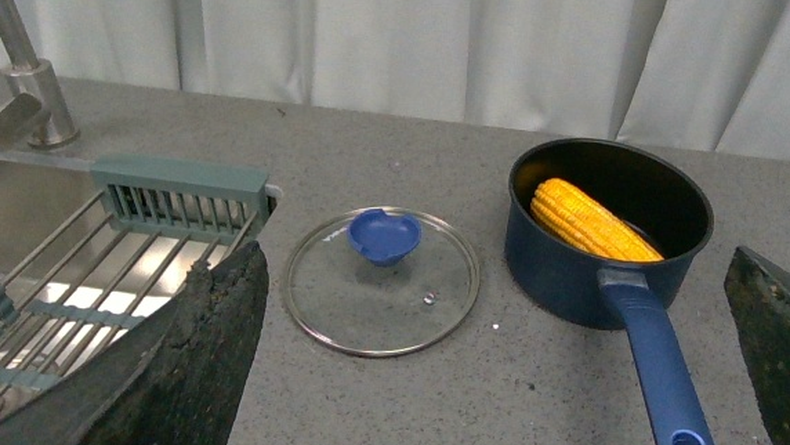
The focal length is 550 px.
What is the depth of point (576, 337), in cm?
44.0
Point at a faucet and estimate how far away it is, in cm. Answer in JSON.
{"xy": [35, 112], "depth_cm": 57.7}
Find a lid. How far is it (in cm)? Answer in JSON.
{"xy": [381, 281], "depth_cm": 47.9}
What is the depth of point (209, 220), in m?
0.62
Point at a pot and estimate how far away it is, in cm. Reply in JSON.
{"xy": [597, 292], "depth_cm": 41.6}
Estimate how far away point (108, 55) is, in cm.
74.1
